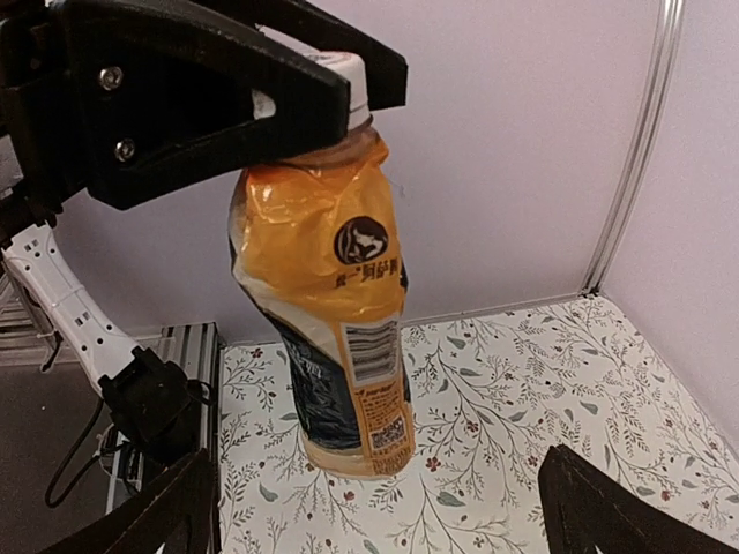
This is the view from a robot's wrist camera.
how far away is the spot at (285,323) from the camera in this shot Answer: Approximately 4.1 in.
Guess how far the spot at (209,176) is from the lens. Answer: Close to 3.6 in.
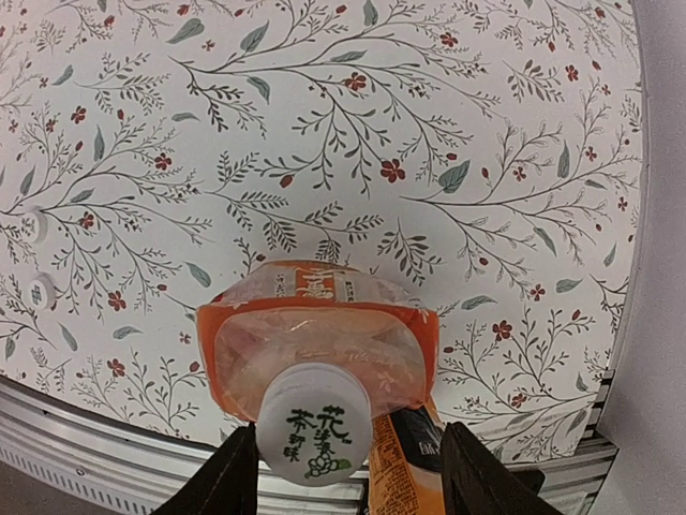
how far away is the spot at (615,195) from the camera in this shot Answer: Approximately 11.1 in.
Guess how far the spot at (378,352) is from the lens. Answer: Close to 5.0 in.
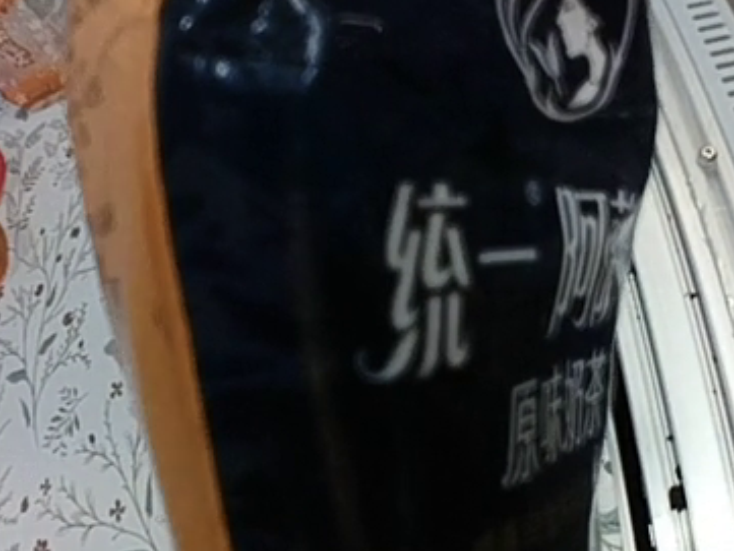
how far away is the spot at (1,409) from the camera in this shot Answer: Approximately 19.5 in.
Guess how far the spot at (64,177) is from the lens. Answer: Close to 22.7 in.
